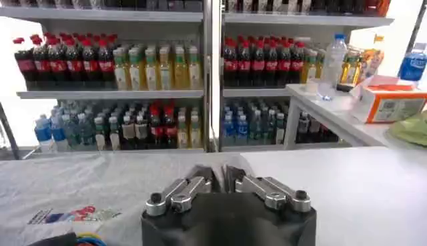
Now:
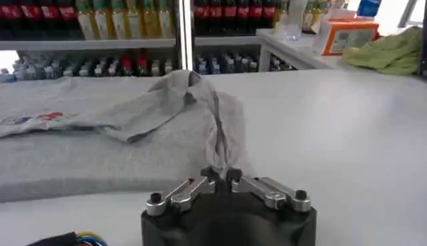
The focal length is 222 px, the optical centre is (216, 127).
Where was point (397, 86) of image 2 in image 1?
out of view
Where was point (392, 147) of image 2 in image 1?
out of view
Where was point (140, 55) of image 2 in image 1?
[168, 103]
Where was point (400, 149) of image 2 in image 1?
out of view
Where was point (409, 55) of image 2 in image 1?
out of view
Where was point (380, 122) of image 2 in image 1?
out of view
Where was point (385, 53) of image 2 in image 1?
out of view
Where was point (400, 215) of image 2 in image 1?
out of view
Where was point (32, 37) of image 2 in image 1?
[71, 87]
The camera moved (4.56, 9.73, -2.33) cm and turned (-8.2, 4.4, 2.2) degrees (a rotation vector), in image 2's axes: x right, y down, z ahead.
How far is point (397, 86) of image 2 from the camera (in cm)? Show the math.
Match in image 1: out of view, so can't triangulate
Depth: about 42.2 cm
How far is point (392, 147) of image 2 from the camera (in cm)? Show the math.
Match in image 1: out of view, so can't triangulate
Depth: about 25.6 cm
